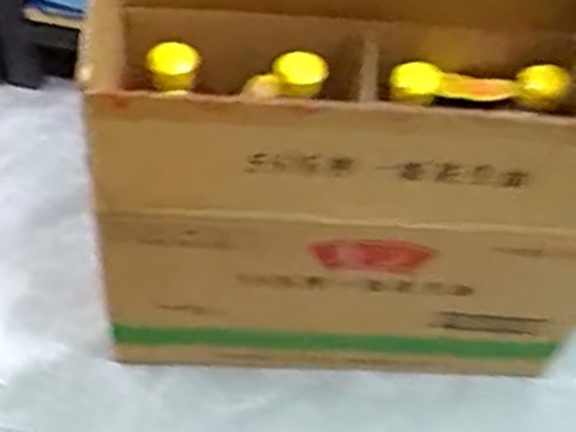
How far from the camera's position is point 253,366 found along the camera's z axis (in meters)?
0.973

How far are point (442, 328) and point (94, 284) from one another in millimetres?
387

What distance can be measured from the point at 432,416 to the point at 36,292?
1.503ft

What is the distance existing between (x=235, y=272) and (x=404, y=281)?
156 millimetres

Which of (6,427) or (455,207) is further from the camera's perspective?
(6,427)

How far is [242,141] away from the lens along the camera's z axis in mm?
694

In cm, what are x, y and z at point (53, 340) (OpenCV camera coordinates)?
(-25.5, 13.5, 98.1)

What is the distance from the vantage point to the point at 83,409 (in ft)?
3.065

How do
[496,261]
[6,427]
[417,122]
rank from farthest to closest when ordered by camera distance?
1. [6,427]
2. [496,261]
3. [417,122]

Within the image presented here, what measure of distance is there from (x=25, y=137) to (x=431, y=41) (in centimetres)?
52.6

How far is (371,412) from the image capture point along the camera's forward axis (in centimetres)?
95.6

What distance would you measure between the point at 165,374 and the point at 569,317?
42.0cm

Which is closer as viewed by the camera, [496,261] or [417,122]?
[417,122]

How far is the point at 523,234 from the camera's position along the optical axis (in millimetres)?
773

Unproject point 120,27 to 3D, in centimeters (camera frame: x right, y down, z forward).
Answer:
(-16.6, -18.6, 88.8)

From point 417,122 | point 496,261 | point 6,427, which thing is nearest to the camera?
point 417,122

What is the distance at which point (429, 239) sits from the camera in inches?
31.00

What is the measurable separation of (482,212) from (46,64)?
61.7 cm

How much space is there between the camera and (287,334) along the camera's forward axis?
36.58 inches

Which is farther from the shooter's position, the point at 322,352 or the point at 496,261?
the point at 322,352

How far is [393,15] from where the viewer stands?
2.966 ft

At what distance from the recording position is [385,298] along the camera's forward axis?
87.2cm

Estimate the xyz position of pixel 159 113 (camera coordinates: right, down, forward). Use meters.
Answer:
(-0.097, -0.077, 0.677)
